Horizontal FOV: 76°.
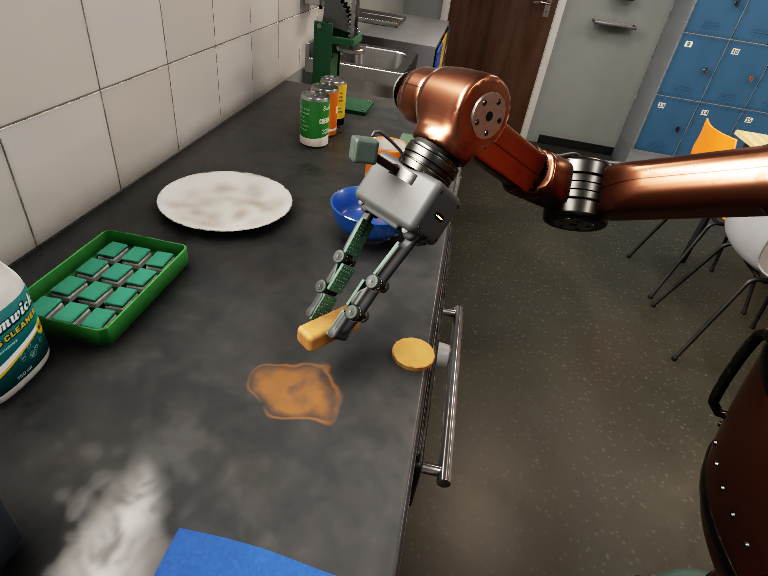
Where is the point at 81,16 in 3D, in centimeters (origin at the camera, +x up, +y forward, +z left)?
(39.6, 72.1, 44.2)

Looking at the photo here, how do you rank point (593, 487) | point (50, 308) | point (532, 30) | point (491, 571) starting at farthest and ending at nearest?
point (532, 30)
point (593, 487)
point (491, 571)
point (50, 308)

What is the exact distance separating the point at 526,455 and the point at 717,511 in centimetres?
116.9

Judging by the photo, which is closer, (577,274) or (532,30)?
(577,274)

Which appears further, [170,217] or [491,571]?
[491,571]

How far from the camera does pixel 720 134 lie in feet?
6.95

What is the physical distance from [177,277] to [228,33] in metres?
0.75

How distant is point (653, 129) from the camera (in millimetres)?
3657

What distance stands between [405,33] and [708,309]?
6.840 ft

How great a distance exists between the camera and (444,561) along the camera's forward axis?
51.90 inches

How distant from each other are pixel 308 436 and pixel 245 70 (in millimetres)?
1101

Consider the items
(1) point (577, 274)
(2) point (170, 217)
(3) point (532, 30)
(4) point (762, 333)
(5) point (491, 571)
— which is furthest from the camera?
(3) point (532, 30)

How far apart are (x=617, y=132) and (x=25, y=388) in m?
4.48

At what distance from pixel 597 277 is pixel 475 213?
0.81m

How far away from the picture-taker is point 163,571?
39.9cm

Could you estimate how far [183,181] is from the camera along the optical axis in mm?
915

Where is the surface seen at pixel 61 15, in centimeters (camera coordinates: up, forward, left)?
(37.9, 68.5, 44.8)

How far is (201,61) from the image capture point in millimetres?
1072

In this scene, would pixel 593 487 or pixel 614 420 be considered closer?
pixel 593 487

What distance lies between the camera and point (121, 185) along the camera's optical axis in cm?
88.8

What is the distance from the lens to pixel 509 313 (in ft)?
7.34

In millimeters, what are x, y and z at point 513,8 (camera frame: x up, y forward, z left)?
(2113, 3730, -979)

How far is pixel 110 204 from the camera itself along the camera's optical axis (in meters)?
0.85
